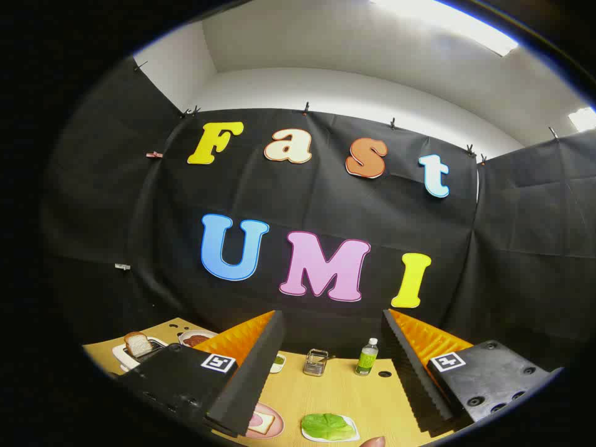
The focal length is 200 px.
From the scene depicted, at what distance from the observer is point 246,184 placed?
920 mm

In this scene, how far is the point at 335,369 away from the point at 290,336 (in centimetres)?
26.5

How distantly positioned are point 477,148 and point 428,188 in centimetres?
76.0

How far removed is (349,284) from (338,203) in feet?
1.327

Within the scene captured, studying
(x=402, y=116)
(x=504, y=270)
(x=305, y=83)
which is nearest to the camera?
(x=504, y=270)

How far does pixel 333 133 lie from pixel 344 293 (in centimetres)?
88.0

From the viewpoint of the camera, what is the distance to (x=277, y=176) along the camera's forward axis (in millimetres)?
915

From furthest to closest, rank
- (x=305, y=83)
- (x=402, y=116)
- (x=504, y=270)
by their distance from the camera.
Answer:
(x=305, y=83)
(x=402, y=116)
(x=504, y=270)

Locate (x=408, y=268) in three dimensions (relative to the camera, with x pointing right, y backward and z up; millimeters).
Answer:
(489, -792, -232)

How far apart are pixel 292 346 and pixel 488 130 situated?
7.541ft

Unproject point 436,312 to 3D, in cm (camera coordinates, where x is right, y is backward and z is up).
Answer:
(66.6, -74.3, -51.3)

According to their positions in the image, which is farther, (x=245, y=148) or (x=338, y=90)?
(x=338, y=90)

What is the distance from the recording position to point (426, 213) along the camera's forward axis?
83.3cm

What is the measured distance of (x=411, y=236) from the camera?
0.820 meters

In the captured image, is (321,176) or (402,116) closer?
(321,176)

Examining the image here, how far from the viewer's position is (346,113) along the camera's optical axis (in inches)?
40.96

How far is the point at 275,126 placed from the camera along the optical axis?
0.977 m

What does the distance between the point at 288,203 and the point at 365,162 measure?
0.439 meters

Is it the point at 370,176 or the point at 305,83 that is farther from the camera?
the point at 305,83

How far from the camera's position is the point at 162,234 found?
92.5cm

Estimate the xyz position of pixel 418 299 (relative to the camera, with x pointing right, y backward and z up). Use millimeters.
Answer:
(544, -763, -410)

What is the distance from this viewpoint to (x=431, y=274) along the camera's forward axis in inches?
30.69

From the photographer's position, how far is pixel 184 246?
90.3 centimetres
